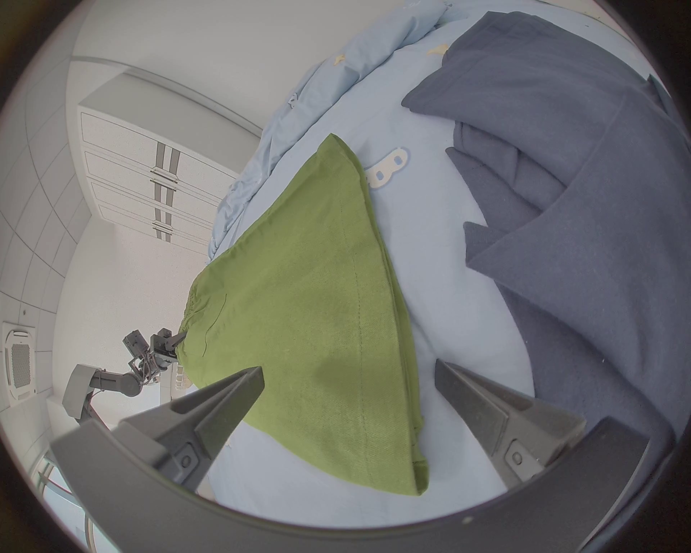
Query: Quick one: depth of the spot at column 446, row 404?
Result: ~0.064 metres
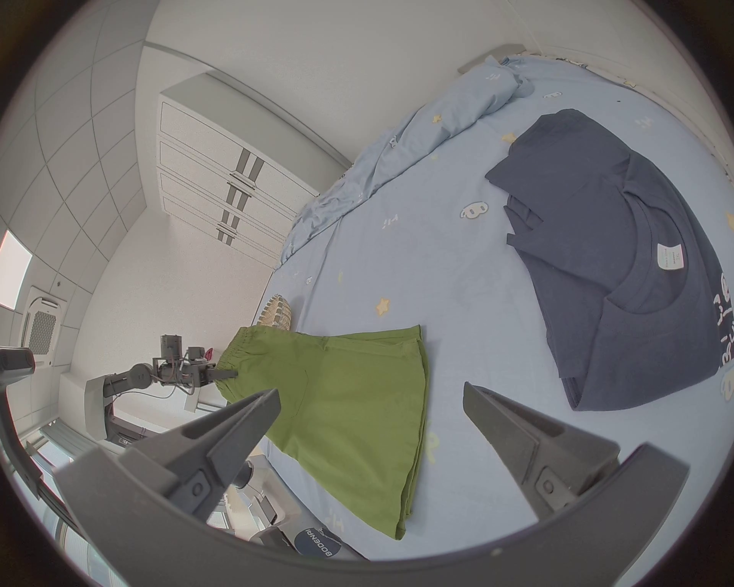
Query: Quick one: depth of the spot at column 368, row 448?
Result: ~0.242 metres
